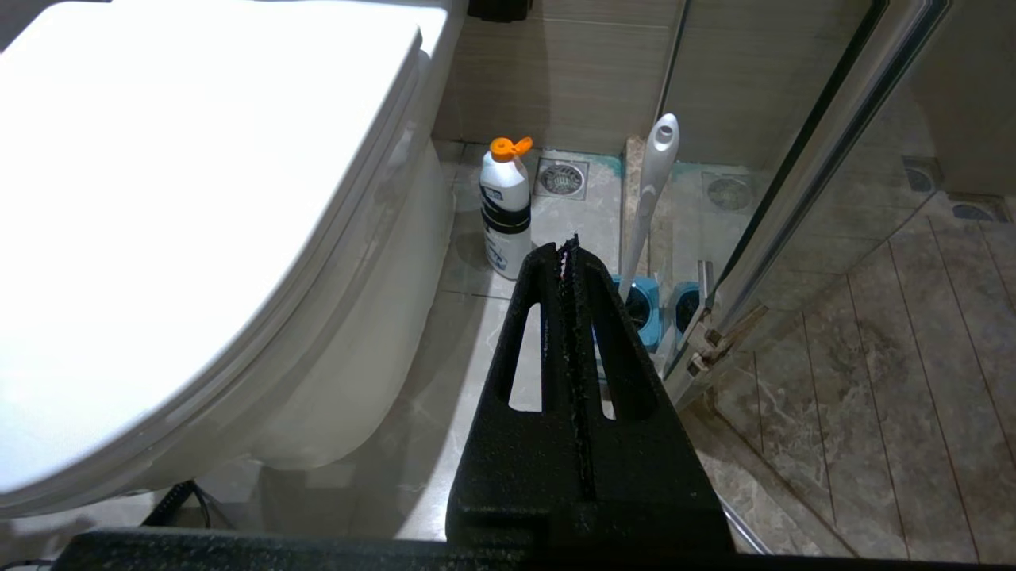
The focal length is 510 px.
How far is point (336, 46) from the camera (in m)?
0.47
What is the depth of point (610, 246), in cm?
86.3
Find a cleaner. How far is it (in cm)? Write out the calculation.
Pixel: (506, 208)
Edges: (480, 209), (531, 209)
Size in pixels = 531 - 480 = 51 px
Real size ≈ 7.2 cm
Depth = focal length · real size / size in pixels = 510 · 7.2 / 51 = 72.0 cm
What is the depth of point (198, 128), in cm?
42.1
